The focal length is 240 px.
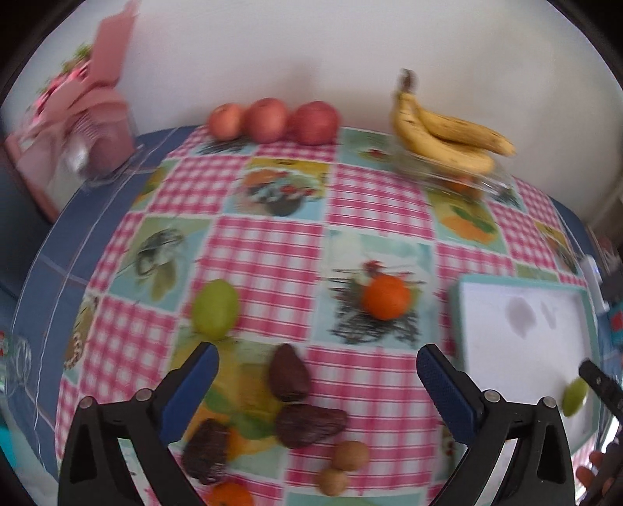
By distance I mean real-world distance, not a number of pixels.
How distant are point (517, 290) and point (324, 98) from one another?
41.8cm

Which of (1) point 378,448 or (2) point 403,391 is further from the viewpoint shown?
(2) point 403,391

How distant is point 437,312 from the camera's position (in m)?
0.209

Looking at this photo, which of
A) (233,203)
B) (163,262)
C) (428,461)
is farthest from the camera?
(233,203)

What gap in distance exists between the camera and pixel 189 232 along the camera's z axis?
0.808ft

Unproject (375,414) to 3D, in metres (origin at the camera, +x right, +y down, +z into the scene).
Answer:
(0.048, 0.113, 0.165)

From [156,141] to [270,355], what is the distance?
0.504 metres

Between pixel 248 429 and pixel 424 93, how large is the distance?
0.511 metres

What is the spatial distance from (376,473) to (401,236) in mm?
232

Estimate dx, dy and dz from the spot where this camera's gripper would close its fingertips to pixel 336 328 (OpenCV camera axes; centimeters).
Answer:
(1.8, 1.2, 7.1)

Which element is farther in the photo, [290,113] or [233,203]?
[290,113]

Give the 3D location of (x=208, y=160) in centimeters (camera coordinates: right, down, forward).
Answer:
(-16.4, -17.4, 31.2)

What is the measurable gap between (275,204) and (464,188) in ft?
0.873

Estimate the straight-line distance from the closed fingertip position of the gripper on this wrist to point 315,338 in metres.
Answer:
0.069

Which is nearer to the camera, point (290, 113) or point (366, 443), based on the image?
point (366, 443)

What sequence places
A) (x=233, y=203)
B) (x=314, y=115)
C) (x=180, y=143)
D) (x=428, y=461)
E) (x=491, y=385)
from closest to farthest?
(x=428, y=461)
(x=491, y=385)
(x=233, y=203)
(x=314, y=115)
(x=180, y=143)

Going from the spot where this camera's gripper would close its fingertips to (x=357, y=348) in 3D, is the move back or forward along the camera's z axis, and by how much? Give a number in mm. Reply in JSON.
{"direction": "forward", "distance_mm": 62}

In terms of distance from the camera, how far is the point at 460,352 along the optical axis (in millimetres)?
166

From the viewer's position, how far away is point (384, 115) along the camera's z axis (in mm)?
345

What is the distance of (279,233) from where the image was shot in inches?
9.68

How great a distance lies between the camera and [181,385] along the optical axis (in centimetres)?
7.1

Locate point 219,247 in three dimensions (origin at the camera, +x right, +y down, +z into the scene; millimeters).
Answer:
(-102, -28, 237)

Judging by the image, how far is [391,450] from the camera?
14.9cm

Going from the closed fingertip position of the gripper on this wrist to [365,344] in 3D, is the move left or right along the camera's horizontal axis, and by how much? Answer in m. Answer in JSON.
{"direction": "right", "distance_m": 0.043}

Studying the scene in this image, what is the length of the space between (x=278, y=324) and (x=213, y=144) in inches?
13.19

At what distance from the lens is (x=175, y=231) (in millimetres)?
248

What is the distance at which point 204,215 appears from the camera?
0.847 feet
